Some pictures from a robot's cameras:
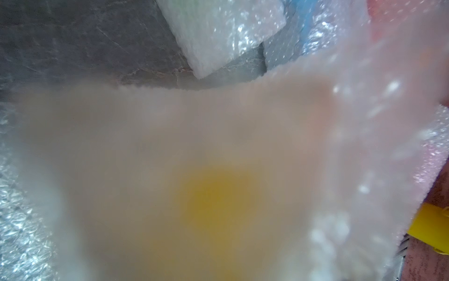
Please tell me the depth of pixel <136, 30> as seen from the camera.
about 14.5 cm

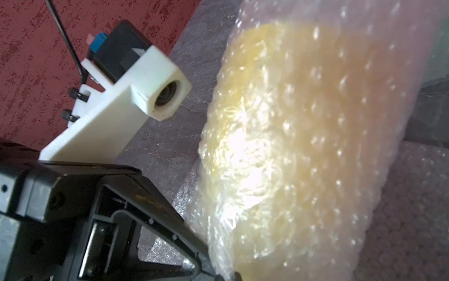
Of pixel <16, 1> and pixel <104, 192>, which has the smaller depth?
pixel <104, 192>

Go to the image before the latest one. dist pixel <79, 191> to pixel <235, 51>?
about 17.8 cm

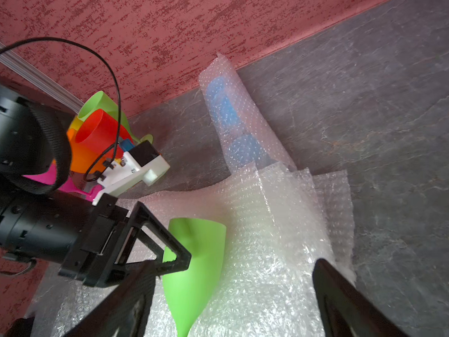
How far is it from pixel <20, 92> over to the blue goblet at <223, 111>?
about 25.0 cm

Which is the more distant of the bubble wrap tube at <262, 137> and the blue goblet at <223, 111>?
the blue goblet

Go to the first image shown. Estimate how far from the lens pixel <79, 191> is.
about 14.4 cm

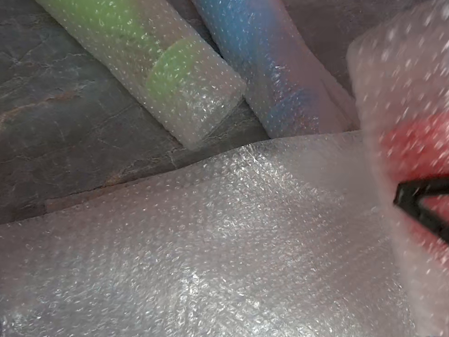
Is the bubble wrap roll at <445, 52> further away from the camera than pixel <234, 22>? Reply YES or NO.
NO

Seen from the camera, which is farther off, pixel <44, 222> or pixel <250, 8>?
pixel <250, 8>

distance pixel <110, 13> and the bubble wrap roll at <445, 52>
about 27.7 cm

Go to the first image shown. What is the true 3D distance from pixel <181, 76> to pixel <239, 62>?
about 7.1 cm

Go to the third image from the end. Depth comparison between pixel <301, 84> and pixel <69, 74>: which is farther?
pixel <69, 74>

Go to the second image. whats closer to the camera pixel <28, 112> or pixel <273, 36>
pixel <273, 36>

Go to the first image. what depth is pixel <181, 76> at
about 16.6 cm

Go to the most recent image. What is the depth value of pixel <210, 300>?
about 28.3 cm

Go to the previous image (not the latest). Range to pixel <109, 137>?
about 40.0 cm

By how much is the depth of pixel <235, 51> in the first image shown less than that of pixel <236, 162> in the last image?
22.0 cm

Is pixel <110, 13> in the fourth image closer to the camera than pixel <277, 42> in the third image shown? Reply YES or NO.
YES

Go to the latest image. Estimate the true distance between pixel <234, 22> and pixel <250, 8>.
about 2.3 cm

